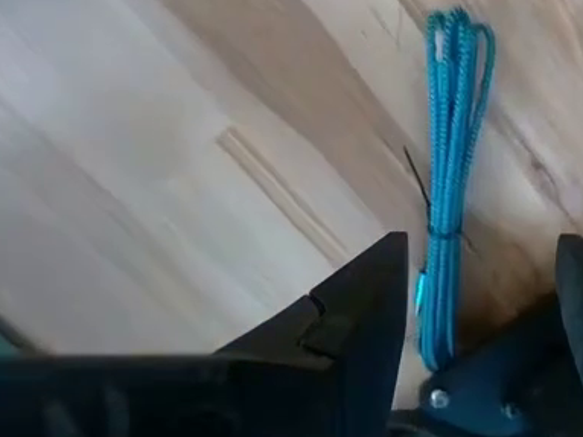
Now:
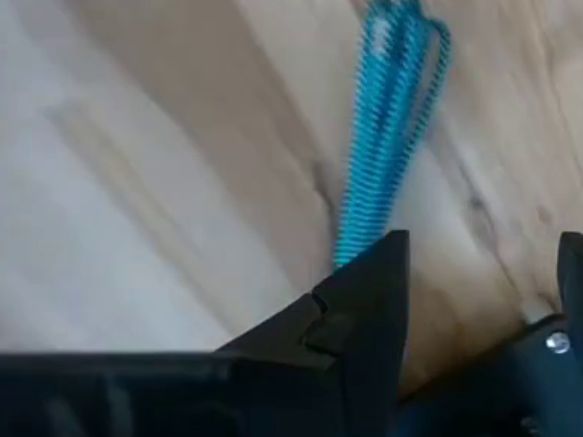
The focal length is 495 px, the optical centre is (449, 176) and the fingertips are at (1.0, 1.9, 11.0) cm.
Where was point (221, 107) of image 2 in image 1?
[330, 116]
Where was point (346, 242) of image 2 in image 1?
[435, 212]
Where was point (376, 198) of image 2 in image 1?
[453, 174]
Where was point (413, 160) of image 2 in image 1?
[480, 138]
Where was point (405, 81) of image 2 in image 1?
[464, 76]
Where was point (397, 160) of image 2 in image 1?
[467, 139]
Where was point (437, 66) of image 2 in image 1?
[487, 60]
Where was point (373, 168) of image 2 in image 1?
[449, 147]
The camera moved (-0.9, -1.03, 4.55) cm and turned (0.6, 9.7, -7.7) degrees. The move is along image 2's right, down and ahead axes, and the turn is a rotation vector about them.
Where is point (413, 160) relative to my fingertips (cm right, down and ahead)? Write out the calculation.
Same point in image 1: (480, 138)
Lens distortion: small
Corrected for the turn = (480, 138) rotated by (-0.6, -9.7, 7.7) degrees = (401, 142)
Shift in y = 142 - 160 = -18 px
Pixels from centre = 142 - 176 = -34 px
Depth = (focal length * move down - pixels from centre * move ahead) / shift = (495 * (-1.03) - (-34) * 4.55) / (-18) = (-509.85 - (-154.7)) / (-18) = -355.15 / (-18) = 19.7 cm
Right of the camera = (x - centre x) * depth / focal length = (413 - 449) * 19.7 / 495 = -1.4 cm
Down from the camera = (y - centre y) * depth / focal length = (160 - 176) * 19.7 / 495 = -0.6 cm
Offset = (right, down, depth) - fingertips = (-1.4, -0.6, 19.7) - (1.0, 1.9, 11.0) = (-2.4, -2.5, 8.7) cm
Is that point where the fingertips would close? no
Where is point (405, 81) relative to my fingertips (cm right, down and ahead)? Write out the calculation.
Same point in image 1: (464, 76)
Lens distortion: small
Corrected for the turn = (464, 76) rotated by (-0.6, -9.7, 7.7) degrees = (393, 78)
Shift in x = 393 - 405 = -12 px
Pixels from centre = 393 - 449 = -56 px
Depth = (focal length * move right - pixels from centre * move ahead) / shift = (495 * (-0.9) - (-56) * 4.55) / (-12) = (-445.5 - (-254.8)) / (-12) = -190.7 / (-12) = 15.9 cm
Right of the camera = (x - centre x) * depth / focal length = (405 - 449) * 15.9 / 495 = -1.4 cm
Down from the camera = (y - centre y) * depth / focal length = (81 - 176) * 15.9 / 495 = -3.1 cm
Offset = (right, down, depth) - fingertips = (-1.4, -3.1, 15.9) - (1.0, 1.9, 11.0) = (-2.4, -5.0, 4.9) cm
Is that point where the fingertips would close? no
